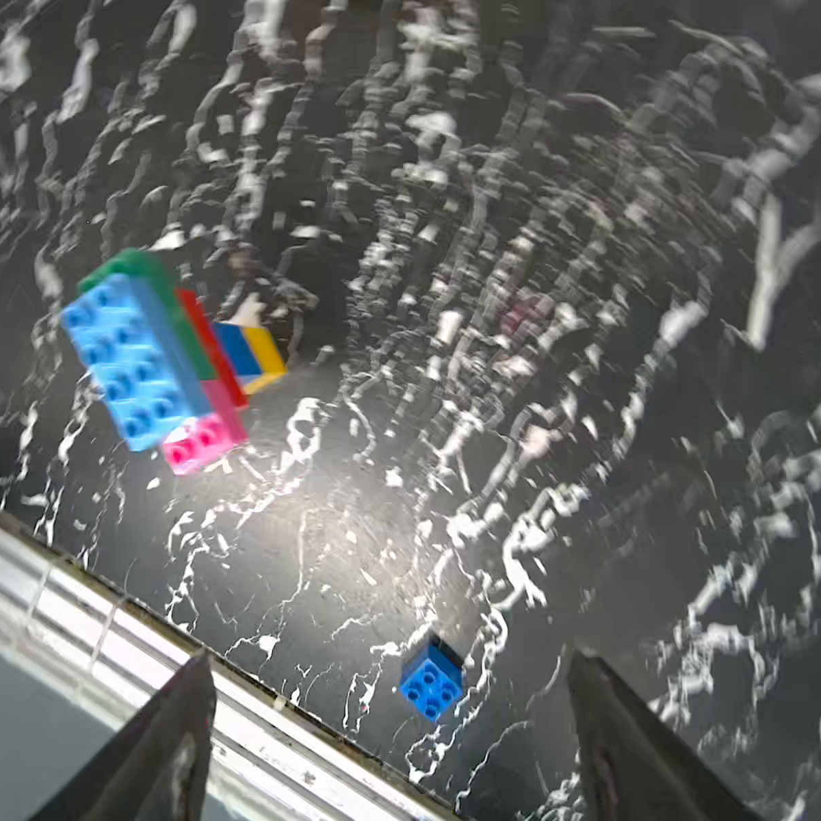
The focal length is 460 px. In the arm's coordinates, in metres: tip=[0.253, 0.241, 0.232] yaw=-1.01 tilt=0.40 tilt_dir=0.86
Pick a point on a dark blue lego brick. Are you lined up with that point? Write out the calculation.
Dark blue lego brick: at (238, 352)
Where the gripper would land: (439, 465)
Gap right in the image ≈ -0.114 m
Gap up in the image ≈ 0.070 m
Image right, in the arm's axes = (cos(yaw), sin(yaw)) = (cos(-1.01), sin(-1.01)) = (0.532, -0.847)
Image up, in the arm's axes = (-sin(yaw), cos(yaw)) = (0.847, 0.532)
Move = gap right × image right + gap up × image up = -0.114 × (0.532, -0.847) + 0.070 × (0.847, 0.532) = (-0.001, 0.134) m
Goal = tip + move = (0.253, 0.241) + (-0.001, 0.134) = (0.252, 0.375) m
Distance to move = √((-0.001)² + 0.134²) = 0.134 m
Lined up (within 0.02 m)? 0.134 ≥ 0.02, so no
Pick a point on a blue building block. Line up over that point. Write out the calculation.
Blue building block: at (115, 320)
Where the gripper would land: (439, 465)
Gap right in the image ≈ -0.130 m
Gap up in the image ≈ 0.079 m
Image right, in the arm's axes = (cos(yaw), sin(yaw)) = (cos(-1.01), sin(-1.01)) = (0.532, -0.847)
Image up, in the arm's axes = (-sin(yaw), cos(yaw)) = (0.847, 0.532)
Move = gap right × image right + gap up × image up = -0.130 × (0.532, -0.847) + 0.079 × (0.847, 0.532) = (-0.002, 0.152) m
Goal = tip + move = (0.253, 0.241) + (-0.002, 0.152) = (0.251, 0.393) m
Distance to move = √((-0.002)² + 0.152²) = 0.152 m
Lined up before the move (within 0.02 m)? 0.152 ≥ 0.02, so no
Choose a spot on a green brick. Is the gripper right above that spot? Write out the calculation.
Green brick: at (133, 263)
Where the gripper would land: (439, 465)
Gap right in the image ≈ -0.135 m
Gap up in the image ≈ 0.105 m
Image right, in the arm's axes = (cos(yaw), sin(yaw)) = (cos(-1.01), sin(-1.01)) = (0.532, -0.847)
Image up, in the arm's axes = (-sin(yaw), cos(yaw)) = (0.847, 0.532)
Move = gap right × image right + gap up × image up = -0.135 × (0.532, -0.847) + 0.105 × (0.847, 0.532) = (0.017, 0.170) m
Goal = tip + move = (0.253, 0.241) + (0.017, 0.170) = (0.270, 0.411) m
Distance to move = √(0.017² + 0.170²) = 0.171 m
Lined up (within 0.02 m)? 0.171 ≥ 0.02, so no
